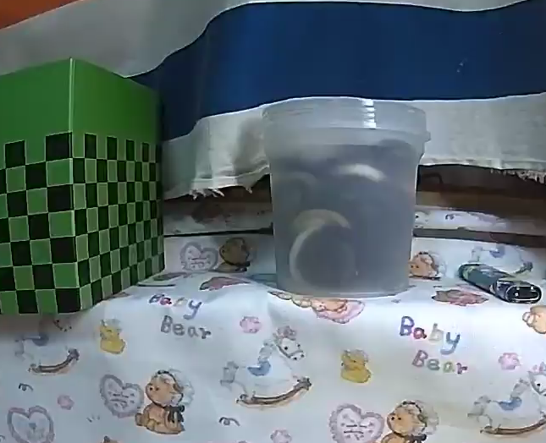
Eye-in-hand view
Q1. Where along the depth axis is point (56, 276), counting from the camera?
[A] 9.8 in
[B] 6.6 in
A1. A

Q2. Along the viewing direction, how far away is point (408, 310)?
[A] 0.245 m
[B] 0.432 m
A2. A

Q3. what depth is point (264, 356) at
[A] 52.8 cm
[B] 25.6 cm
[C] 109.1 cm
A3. B

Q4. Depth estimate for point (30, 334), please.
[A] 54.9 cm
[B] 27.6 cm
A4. B

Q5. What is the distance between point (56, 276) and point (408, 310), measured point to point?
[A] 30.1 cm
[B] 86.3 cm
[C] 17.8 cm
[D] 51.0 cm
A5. C

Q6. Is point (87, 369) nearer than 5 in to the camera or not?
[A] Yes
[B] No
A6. B

